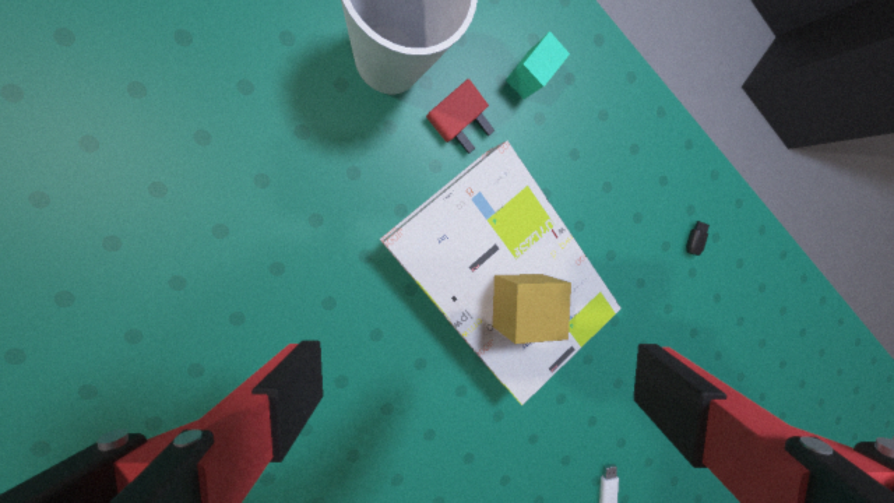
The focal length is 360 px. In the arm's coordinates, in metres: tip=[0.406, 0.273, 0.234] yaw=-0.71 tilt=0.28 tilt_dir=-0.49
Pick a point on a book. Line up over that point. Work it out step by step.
Book: at (491, 245)
Spot straight below the gripper: (404, 283)
Offset right in the picture ≈ 0.060 m
Offset up in the picture ≈ 0.032 m
Picture right, in the arm's axes = (cos(yaw), sin(yaw)) = (cos(-0.71), sin(-0.71)) = (0.758, -0.652)
Picture up, in the arm's axes = (-sin(yaw), cos(yaw)) = (0.652, 0.758)
Move = offset right · picture right + offset up · picture up = 0.060 · (0.758, -0.652) + 0.032 · (0.652, 0.758) = (0.066, -0.015) m
Target = tip + move = (0.406, 0.273) + (0.066, -0.015) = (0.472, 0.258) m
Length of the move = √(0.066² + (-0.015)²) = 0.068 m
Lined up to begin with (within 0.02 m)? 0.068 ≥ 0.02, so no
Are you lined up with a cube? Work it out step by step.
Cube: at (531, 308)
Spot straight below the gripper: (404, 283)
Offset right in the picture ≈ 0.073 m
Offset up in the picture ≈ -0.006 m
Picture right, in the arm's axes = (cos(yaw), sin(yaw)) = (cos(-0.71), sin(-0.71)) = (0.758, -0.652)
Picture up, in the arm's axes = (-sin(yaw), cos(yaw)) = (0.652, 0.758)
Move = offset right · picture right + offset up · picture up = 0.073 · (0.758, -0.652) + (-0.006) · (0.652, 0.758) = (0.051, -0.052) m
Target = tip + move = (0.406, 0.273) + (0.051, -0.052) = (0.457, 0.221) m
Length of the move = √(0.051² + (-0.052)²) = 0.073 m
Lined up (within 0.02 m)? 0.073 ≥ 0.02, so no
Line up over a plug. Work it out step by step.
Plug: at (697, 239)
Spot straight below the gripper: (404, 283)
Offset right in the picture ≈ 0.285 m
Offset up in the picture ≈ 0.033 m
Picture right, in the arm's axes = (cos(yaw), sin(yaw)) = (cos(-0.71), sin(-0.71)) = (0.758, -0.652)
Picture up, in the arm's axes = (-sin(yaw), cos(yaw)) = (0.652, 0.758)
Move = offset right · picture right + offset up · picture up = 0.285 · (0.758, -0.652) + 0.033 · (0.652, 0.758) = (0.238, -0.161) m
Target = tip + move = (0.406, 0.273) + (0.238, -0.161) = (0.644, 0.112) m
Length of the move = √(0.238² + (-0.161)²) = 0.287 m
Lined up to begin with (within 0.02 m)? 0.287 ≥ 0.02, so no
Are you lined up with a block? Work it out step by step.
Block: at (538, 66)
Spot straight below the gripper: (404, 283)
Offset right in the picture ≈ 0.095 m
Offset up in the picture ≈ 0.165 m
Picture right, in the arm's axes = (cos(yaw), sin(yaw)) = (cos(-0.71), sin(-0.71)) = (0.758, -0.652)
Picture up, in the arm's axes = (-sin(yaw), cos(yaw)) = (0.652, 0.758)
Move = offset right · picture right + offset up · picture up = 0.095 · (0.758, -0.652) + 0.165 · (0.652, 0.758) = (0.180, 0.063) m
Target = tip + move = (0.406, 0.273) + (0.180, 0.063) = (0.586, 0.336) m
Length of the move = √(0.180² + 0.063²) = 0.191 m
Lined up (within 0.02 m)? 0.191 ≥ 0.02, so no
